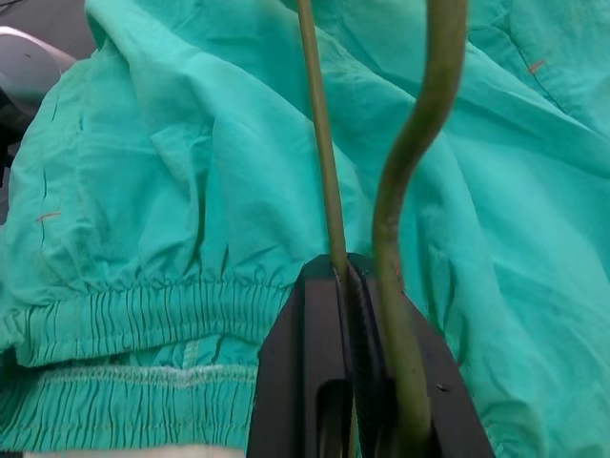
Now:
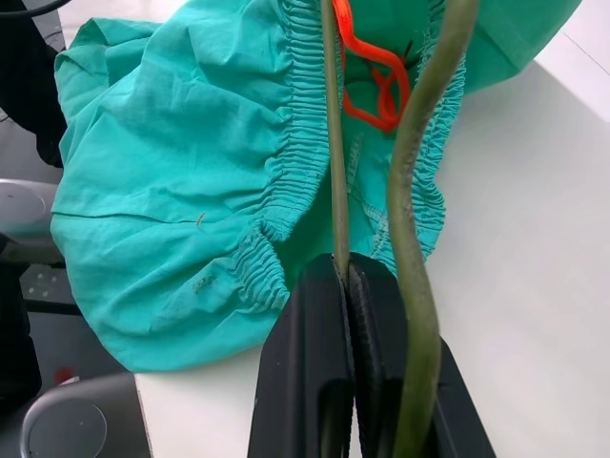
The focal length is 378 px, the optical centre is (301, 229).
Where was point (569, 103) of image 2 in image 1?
out of view
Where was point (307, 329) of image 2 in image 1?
on the gripper
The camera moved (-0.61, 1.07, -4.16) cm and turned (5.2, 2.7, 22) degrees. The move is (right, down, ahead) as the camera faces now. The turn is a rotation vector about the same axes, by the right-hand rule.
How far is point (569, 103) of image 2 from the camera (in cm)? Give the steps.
Match in image 1: out of view, so can't triangulate
Estimated depth ≈ 26.0 cm
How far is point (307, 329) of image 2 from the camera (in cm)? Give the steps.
Match in image 1: it moves with the camera, so can't triangulate
Estimated depth ≈ 6.4 cm
